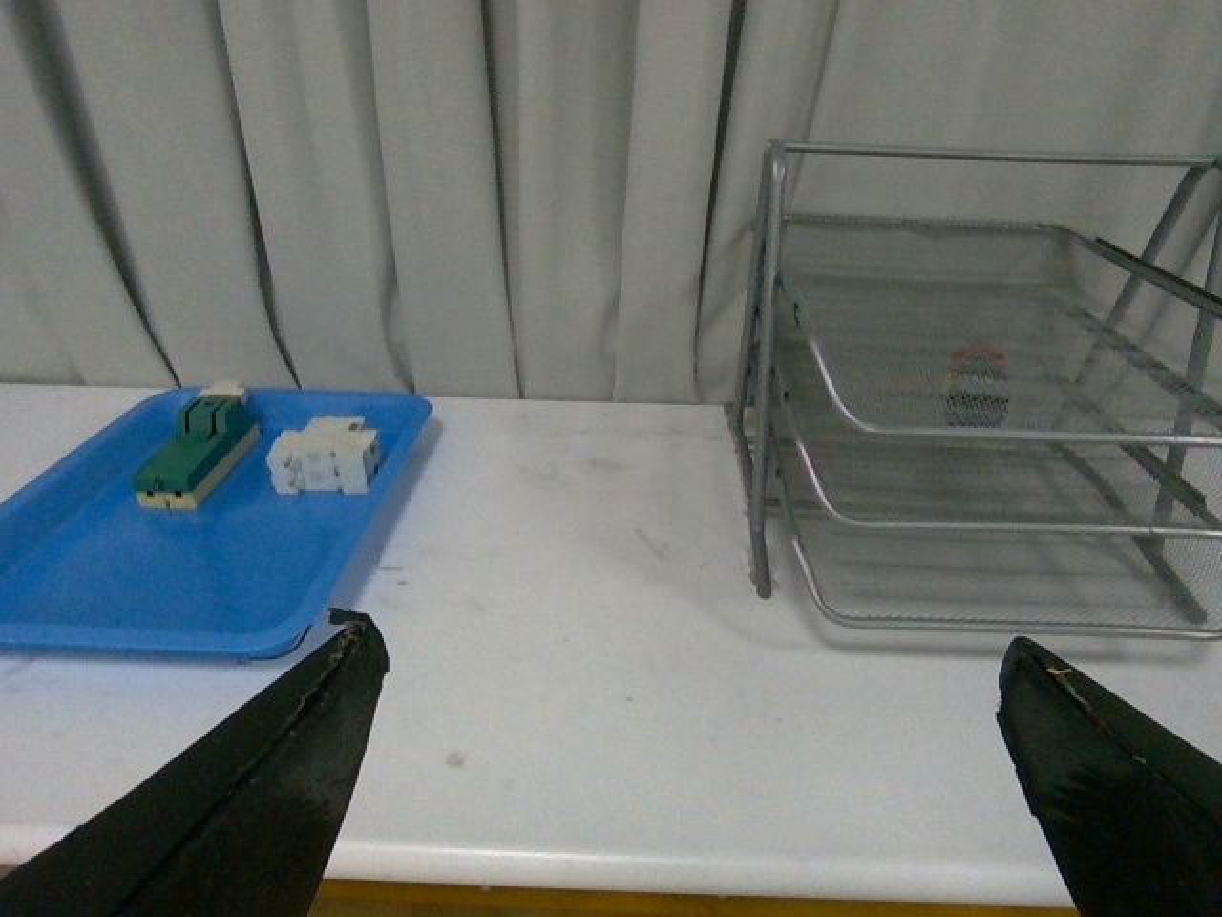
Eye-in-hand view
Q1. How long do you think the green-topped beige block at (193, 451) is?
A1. About 12.1 centimetres.

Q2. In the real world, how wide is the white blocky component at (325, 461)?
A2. About 8.4 centimetres.

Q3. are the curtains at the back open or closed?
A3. the curtains are closed.

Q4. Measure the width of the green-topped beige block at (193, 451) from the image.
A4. About 5.6 centimetres.

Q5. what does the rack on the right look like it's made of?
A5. grey metal and wire mesh

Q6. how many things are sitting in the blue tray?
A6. there are two things in the blue tray.

